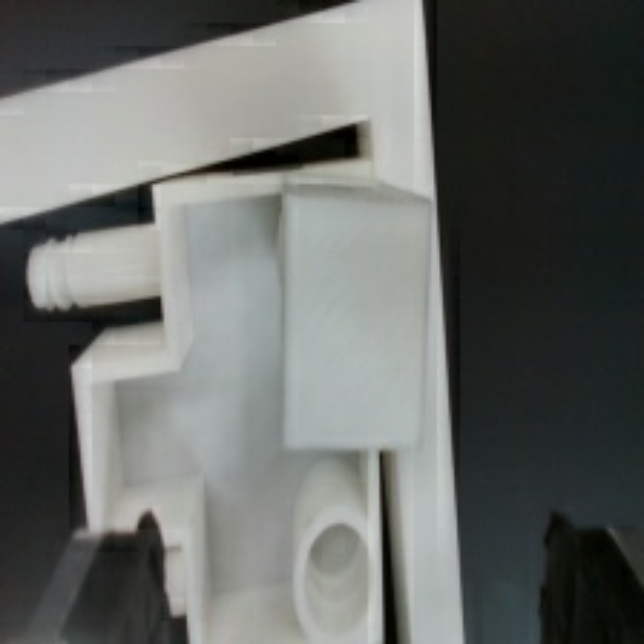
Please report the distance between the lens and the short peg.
16.0 centimetres
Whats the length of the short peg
4.6 centimetres
